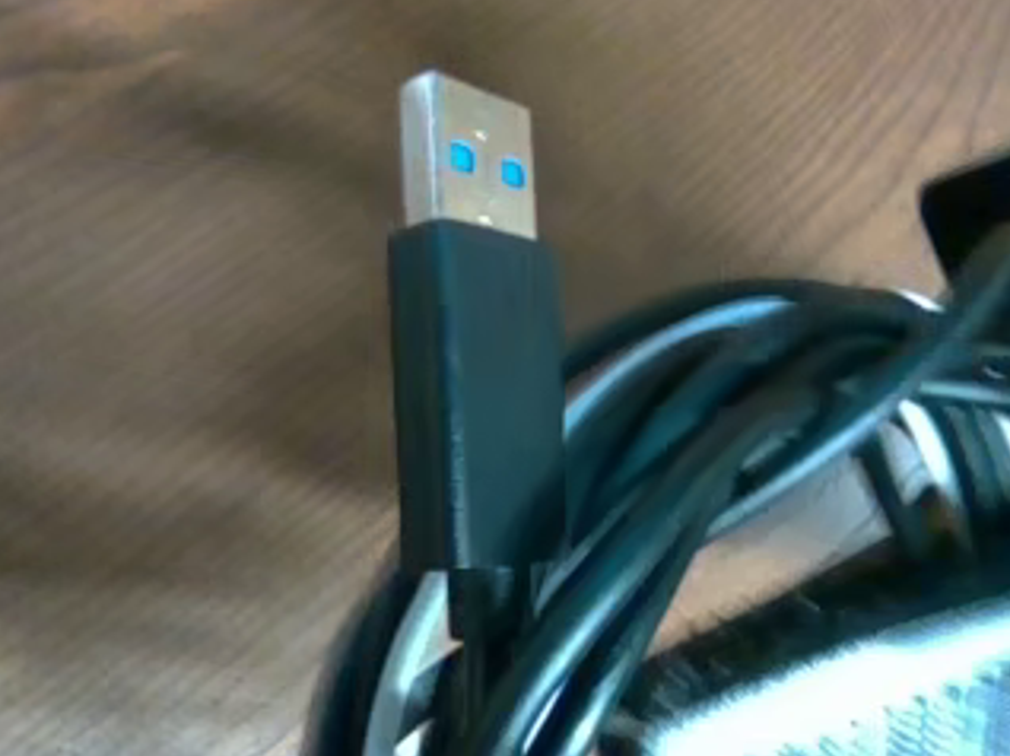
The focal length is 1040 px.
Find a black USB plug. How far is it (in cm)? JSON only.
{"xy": [468, 262], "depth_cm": 9.5}
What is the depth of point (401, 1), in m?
0.31
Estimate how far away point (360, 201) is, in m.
0.30
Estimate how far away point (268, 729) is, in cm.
26.6
